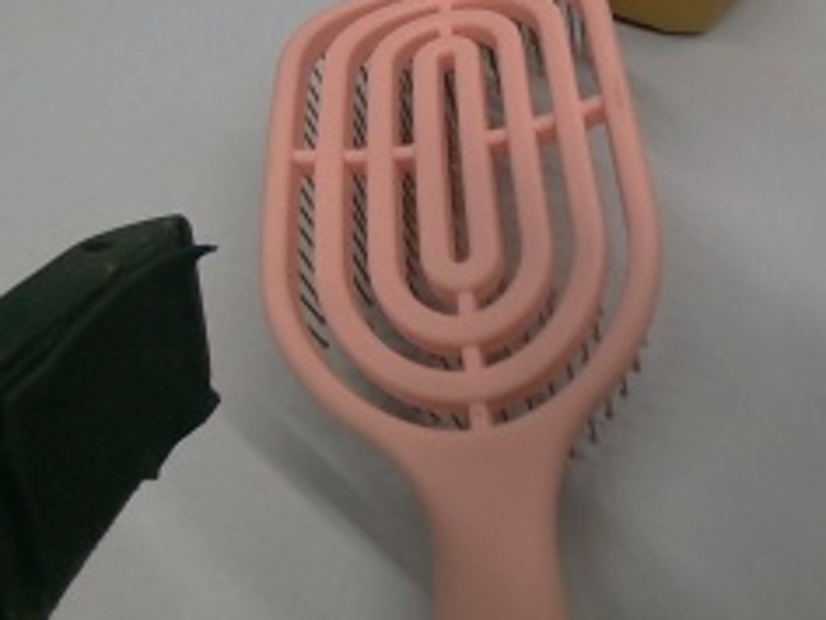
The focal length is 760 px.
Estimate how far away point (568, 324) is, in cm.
12.9
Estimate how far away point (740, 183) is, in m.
0.185
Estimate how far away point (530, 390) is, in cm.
13.0
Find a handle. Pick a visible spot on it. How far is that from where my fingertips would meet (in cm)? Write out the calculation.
Where the fingertips would meet: pixel (573, 264), depth: about 11.2 cm
Handle: pixel (502, 537), depth: about 12.0 cm
Ahead = object depth - fingertip depth = 12.0 - 11.2 = 0.8 cm
Right of the fingertips: about -1.1 cm
Down from the fingertips: about 4.4 cm
Distance = sqrt(ahead^2 + right^2 + down^2) = sqrt(0.8^2 + (-1.1)^2 + 4.4^2) = 4.6 cm
